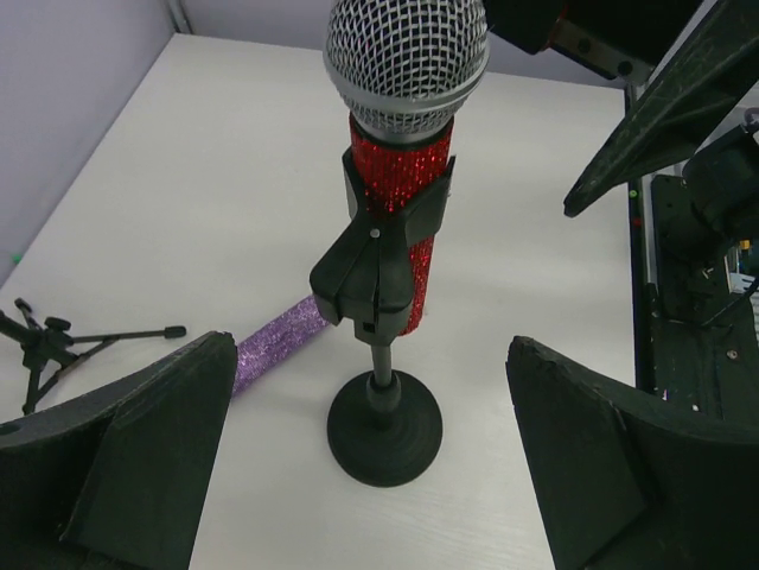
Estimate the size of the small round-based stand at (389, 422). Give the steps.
Physical size ≈ 10.8 cm
Opposite edges: (343, 469), (425, 387)
Size in pixels = sqrt((425 - 343)^2 + (469 - 387)^2) = 116 px
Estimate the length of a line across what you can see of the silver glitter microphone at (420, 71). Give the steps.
Physical size ≈ 4.7 cm
Opposite edges: (327, 71), (483, 71)
Size in pixels = 483 - 327 = 156 px
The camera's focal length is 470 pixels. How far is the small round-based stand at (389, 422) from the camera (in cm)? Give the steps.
Depth = focal length * physical size / size in pixels = 470 * 10.8 / 116 = 43.8 cm
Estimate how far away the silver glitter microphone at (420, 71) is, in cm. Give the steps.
Depth = focal length * physical size / size in pixels = 470 * 4.7 / 156 = 14.2 cm
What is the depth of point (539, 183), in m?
0.584
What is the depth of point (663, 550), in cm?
7.2
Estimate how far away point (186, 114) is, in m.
0.656
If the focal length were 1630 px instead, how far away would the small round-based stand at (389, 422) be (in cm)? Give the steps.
Depth = focal length * physical size / size in pixels = 1630 * 10.8 / 116 = 151.8 cm
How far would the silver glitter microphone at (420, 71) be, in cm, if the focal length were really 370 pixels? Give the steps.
Depth = focal length * physical size / size in pixels = 370 * 4.7 / 156 = 11.1 cm
